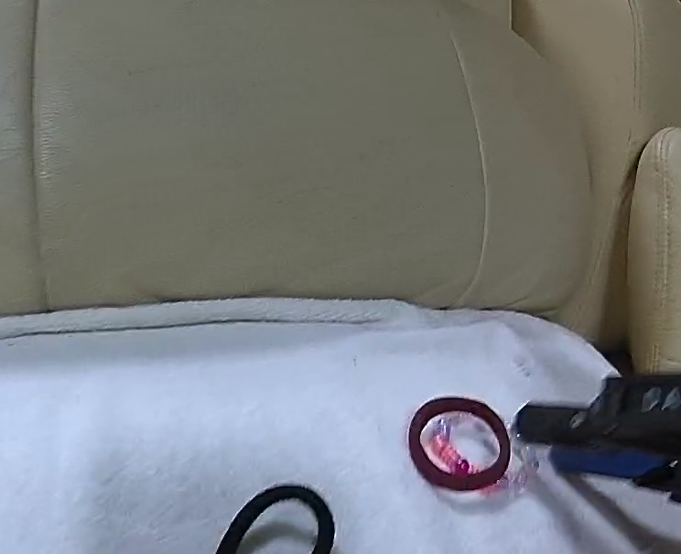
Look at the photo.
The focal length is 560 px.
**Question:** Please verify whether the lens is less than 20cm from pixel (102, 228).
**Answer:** no

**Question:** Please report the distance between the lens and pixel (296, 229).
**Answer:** around 29.8cm

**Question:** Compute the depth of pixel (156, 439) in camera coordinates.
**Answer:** around 19.4cm

